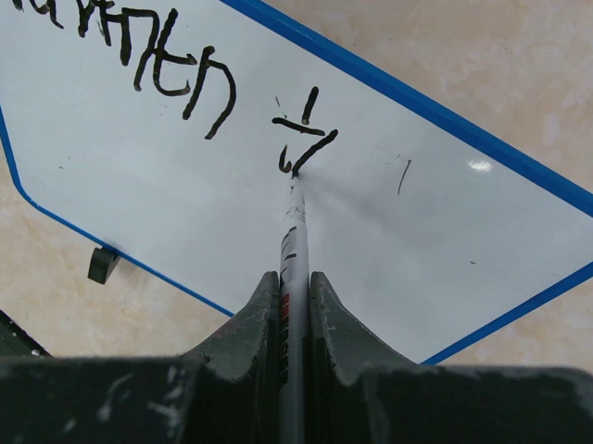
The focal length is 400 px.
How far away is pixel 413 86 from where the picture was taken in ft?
1.04

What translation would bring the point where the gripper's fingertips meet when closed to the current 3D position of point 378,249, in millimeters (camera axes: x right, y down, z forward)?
(41, -8, 54)

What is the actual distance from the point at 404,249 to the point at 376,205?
2.9cm

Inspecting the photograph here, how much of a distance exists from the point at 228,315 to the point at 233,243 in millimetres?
101

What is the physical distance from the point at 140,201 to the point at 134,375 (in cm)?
23.1

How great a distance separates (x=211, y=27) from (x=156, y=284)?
0.725 ft

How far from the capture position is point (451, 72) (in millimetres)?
316

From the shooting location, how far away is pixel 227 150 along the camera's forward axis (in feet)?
0.64

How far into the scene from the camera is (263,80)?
6.43 inches

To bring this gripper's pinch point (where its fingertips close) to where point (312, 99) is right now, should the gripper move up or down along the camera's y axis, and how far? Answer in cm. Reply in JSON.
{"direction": "up", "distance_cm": 7.1}

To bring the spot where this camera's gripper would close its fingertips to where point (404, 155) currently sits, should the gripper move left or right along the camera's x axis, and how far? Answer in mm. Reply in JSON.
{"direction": "right", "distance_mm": 43}

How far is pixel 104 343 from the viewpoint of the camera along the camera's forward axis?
32.3cm

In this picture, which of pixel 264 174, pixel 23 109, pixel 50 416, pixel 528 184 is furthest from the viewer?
pixel 23 109

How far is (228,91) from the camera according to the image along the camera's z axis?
173 millimetres

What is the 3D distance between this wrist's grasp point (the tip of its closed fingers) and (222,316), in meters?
0.19

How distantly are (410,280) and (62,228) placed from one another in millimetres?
271

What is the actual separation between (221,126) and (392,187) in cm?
8.3

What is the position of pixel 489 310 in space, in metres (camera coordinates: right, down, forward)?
(0.100, 0.046, 0.203)

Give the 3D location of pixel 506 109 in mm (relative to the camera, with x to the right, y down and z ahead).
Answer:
(170, -91, 316)

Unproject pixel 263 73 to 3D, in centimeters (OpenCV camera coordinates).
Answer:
(-1.3, -6.0, 16.1)

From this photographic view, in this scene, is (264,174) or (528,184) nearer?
(528,184)

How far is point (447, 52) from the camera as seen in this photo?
315mm

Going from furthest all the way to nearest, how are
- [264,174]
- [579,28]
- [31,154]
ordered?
1. [579,28]
2. [31,154]
3. [264,174]

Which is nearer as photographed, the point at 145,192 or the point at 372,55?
the point at 145,192

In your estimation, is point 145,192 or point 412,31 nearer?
point 145,192

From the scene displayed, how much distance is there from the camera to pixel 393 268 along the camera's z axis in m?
0.21

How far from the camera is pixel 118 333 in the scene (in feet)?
1.06
